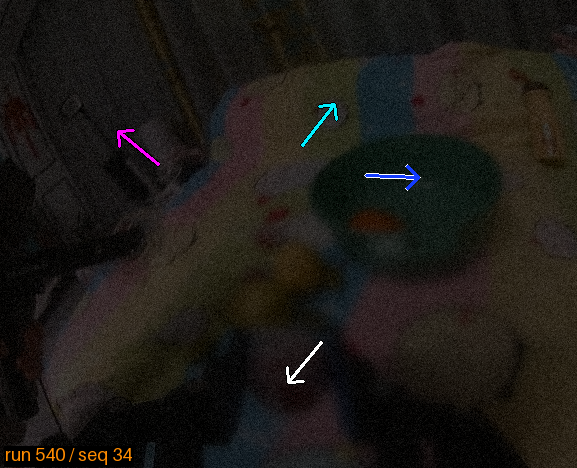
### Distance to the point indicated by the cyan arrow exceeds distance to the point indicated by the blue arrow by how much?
8.3 in

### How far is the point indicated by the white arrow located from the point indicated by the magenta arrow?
72.9 in

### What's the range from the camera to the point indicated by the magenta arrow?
55.2 in

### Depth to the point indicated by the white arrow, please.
3.4 in

